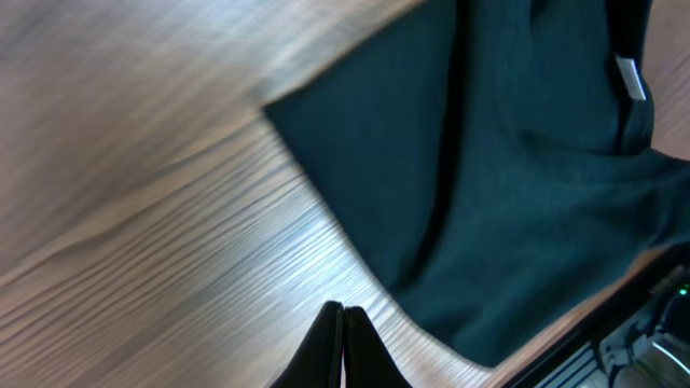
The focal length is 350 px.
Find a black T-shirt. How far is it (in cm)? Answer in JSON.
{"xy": [466, 135], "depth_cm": 22.8}
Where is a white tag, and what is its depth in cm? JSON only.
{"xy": [626, 64], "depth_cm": 24.4}
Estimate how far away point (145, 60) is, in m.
0.17
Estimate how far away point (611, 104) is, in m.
0.26
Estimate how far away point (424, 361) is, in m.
0.31
